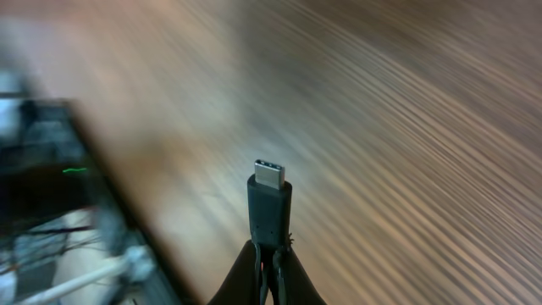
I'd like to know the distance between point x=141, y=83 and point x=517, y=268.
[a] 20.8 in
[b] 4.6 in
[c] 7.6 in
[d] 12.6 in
[d] 12.6 in
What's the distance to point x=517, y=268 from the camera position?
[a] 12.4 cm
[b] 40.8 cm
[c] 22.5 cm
[a] 12.4 cm
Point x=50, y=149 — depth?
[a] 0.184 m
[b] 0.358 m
[b] 0.358 m
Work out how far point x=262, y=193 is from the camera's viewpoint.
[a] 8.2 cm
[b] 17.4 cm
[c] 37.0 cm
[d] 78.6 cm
[a] 8.2 cm
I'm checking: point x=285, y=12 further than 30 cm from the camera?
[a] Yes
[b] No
[b] No
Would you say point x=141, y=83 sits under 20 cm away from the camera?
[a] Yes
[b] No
[b] No
